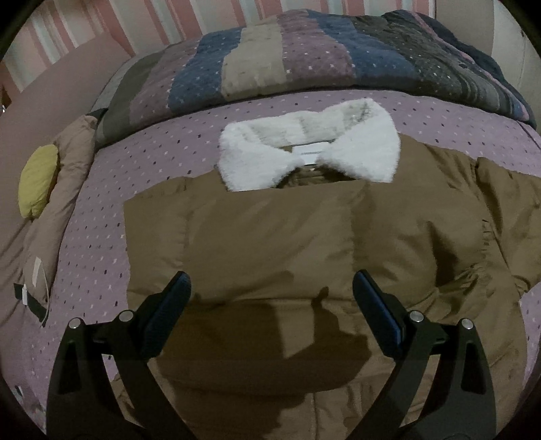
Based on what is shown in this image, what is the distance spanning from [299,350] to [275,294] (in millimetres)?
51

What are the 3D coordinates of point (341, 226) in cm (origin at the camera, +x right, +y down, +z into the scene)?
(6.1, 0.8, 17.5)

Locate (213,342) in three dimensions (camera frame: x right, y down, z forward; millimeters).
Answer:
(-49, 109, 154)

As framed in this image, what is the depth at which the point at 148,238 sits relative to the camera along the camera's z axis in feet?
0.710

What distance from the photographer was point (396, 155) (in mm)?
228

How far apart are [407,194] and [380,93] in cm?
37.5

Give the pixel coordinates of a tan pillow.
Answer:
(58, 209)

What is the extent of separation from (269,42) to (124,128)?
1.744ft

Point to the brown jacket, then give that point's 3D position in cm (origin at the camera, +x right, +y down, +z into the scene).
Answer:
(270, 243), at (0.0, 2.2, 17.5)

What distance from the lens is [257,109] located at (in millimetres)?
427

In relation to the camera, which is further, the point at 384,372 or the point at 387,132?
the point at 387,132

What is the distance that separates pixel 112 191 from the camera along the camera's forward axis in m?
0.411

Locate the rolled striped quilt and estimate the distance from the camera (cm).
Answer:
[304, 58], 38.0 cm

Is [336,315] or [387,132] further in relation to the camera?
[387,132]

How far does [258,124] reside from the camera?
314 mm

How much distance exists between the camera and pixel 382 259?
0.152 m

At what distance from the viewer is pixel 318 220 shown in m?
0.177

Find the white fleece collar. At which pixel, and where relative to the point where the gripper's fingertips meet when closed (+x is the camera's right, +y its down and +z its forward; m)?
(360,150), offset (0.110, -0.115, 0.098)

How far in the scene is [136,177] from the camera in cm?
40.7

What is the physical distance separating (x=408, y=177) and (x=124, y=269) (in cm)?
45.6

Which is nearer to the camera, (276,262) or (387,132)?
(276,262)
